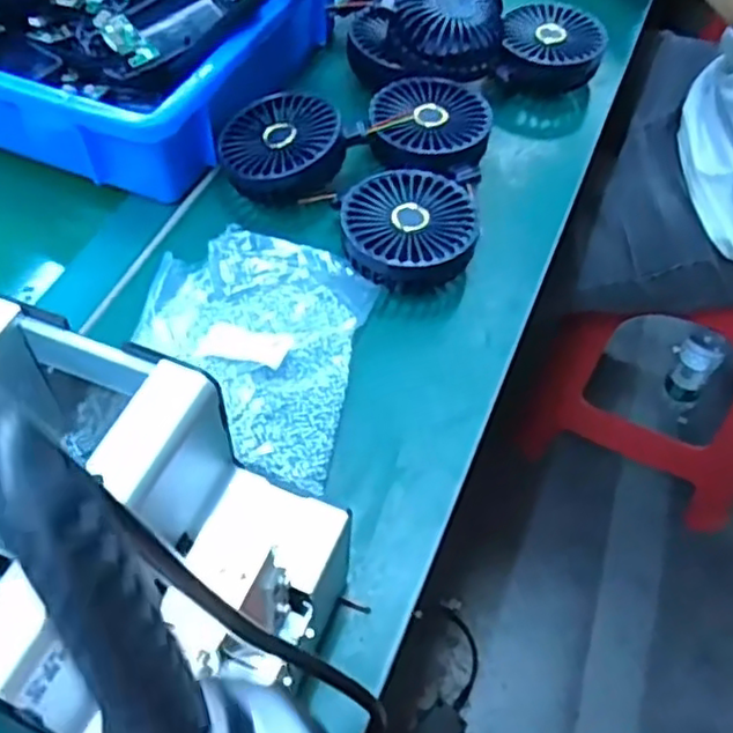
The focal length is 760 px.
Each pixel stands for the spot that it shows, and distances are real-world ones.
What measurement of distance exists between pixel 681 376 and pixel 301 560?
112.4 centimetres

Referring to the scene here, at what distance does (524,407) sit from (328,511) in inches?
35.21

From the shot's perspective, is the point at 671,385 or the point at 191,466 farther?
the point at 671,385

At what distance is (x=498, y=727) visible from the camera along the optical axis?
1.045 metres

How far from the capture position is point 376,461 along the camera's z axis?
421 millimetres

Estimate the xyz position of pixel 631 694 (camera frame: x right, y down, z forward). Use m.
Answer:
(0.371, 0.458, 1.048)

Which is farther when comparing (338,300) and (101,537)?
(338,300)

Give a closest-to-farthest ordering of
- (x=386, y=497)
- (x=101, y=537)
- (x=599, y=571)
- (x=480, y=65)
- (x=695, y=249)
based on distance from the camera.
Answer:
1. (x=101, y=537)
2. (x=386, y=497)
3. (x=480, y=65)
4. (x=695, y=249)
5. (x=599, y=571)

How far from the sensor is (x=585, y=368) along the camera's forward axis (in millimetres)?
1143

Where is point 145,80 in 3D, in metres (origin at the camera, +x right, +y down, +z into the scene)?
(-0.147, -0.190, 0.512)

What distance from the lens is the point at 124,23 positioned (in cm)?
51.0

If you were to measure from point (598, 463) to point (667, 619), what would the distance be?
0.804ft

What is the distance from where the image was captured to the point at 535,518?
1.182 metres

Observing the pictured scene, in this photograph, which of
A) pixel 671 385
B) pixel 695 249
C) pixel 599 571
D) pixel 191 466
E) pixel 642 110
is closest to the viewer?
pixel 191 466

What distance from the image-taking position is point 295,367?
44.9cm

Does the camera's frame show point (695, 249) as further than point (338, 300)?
Yes

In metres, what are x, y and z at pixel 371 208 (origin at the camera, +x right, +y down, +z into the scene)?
(0.003, -0.102, 0.499)

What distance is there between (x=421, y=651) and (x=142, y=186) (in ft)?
2.687

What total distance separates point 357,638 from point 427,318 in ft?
0.693

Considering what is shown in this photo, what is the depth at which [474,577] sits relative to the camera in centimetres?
115.7

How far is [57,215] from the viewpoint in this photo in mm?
754

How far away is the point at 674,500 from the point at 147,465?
1058 millimetres

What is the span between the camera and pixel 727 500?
3.727ft
